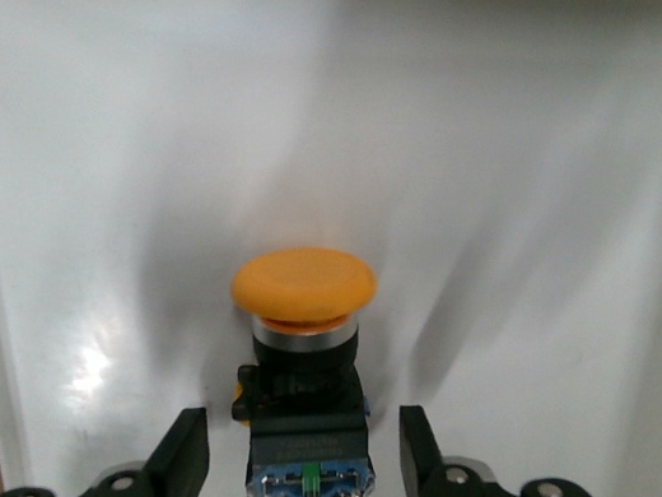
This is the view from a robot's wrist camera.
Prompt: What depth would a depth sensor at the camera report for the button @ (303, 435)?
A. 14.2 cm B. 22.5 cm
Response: A. 14.2 cm

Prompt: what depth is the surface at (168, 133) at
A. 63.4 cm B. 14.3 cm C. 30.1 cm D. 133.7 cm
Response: B. 14.3 cm

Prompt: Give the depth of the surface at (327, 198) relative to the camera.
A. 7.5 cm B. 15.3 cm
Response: B. 15.3 cm

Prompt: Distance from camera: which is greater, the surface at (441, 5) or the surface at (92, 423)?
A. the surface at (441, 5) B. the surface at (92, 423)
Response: B. the surface at (92, 423)

